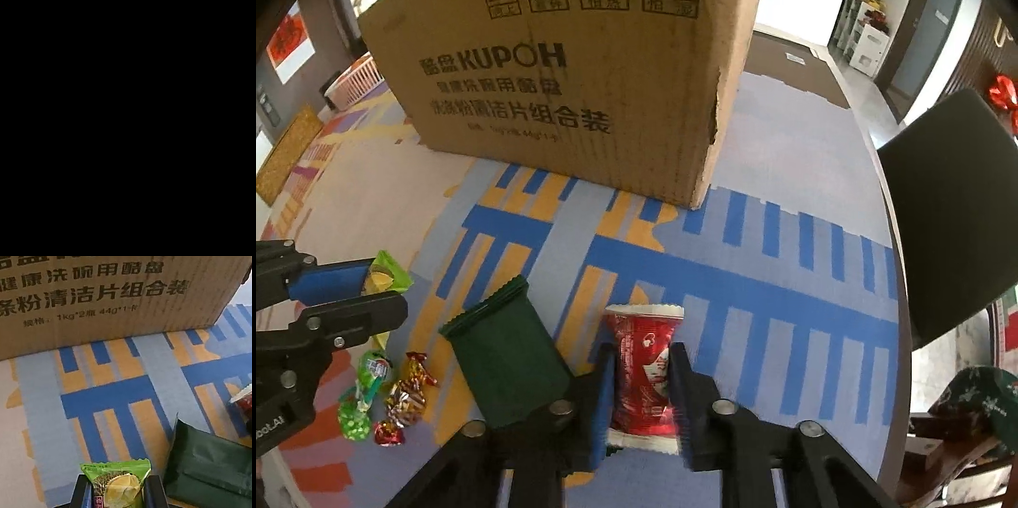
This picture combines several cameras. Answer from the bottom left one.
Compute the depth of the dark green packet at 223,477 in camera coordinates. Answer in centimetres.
It's about 15.3 cm away.

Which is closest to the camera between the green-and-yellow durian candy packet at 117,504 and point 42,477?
Going with the green-and-yellow durian candy packet at 117,504.

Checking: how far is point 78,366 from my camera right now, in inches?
Roughly 7.6 in from the viewpoint.

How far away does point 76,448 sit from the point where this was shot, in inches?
6.5 in, roughly.

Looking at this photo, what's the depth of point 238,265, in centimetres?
That's 16.1 cm.

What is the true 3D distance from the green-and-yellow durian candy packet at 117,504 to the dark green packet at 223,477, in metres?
Somewhere around 0.078 m.

